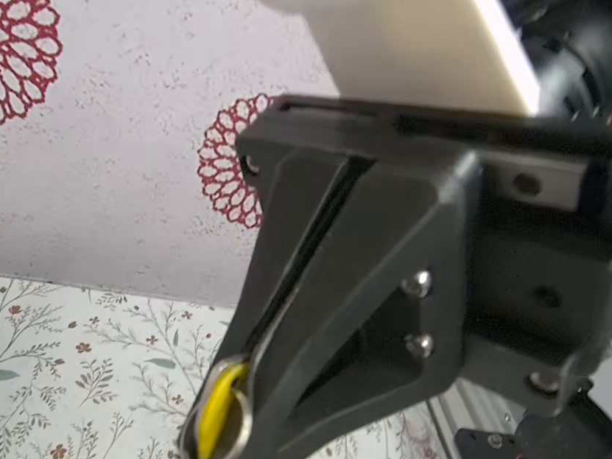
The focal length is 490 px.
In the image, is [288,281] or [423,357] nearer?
[288,281]

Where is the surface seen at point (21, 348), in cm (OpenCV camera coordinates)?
(-31.6, 12.4, 49.2)

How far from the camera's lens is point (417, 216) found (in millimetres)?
116

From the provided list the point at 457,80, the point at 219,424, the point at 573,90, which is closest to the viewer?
the point at 219,424

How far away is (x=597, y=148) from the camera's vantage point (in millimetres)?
120

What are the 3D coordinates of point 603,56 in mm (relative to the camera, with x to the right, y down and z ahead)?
(89, -50, 181)

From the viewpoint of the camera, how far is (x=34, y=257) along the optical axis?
0.65 m

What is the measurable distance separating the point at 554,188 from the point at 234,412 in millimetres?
85

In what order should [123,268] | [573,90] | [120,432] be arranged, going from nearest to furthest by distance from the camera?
[573,90], [120,432], [123,268]

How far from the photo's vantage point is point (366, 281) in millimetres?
113

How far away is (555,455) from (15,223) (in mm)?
641

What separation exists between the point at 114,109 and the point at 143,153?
0.06 m

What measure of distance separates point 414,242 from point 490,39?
4.2 centimetres

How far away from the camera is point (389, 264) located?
115 mm

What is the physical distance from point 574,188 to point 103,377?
486 millimetres

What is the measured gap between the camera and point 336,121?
5.77 inches

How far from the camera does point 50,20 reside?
1.689 ft

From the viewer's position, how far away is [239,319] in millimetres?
120

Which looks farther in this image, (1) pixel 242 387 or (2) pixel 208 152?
(2) pixel 208 152

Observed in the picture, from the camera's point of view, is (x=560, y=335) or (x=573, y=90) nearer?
(x=560, y=335)

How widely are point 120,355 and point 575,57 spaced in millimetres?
487

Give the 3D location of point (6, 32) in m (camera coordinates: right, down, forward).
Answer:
(-0.341, -0.212, 0.512)

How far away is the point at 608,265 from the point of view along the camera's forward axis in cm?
12.3
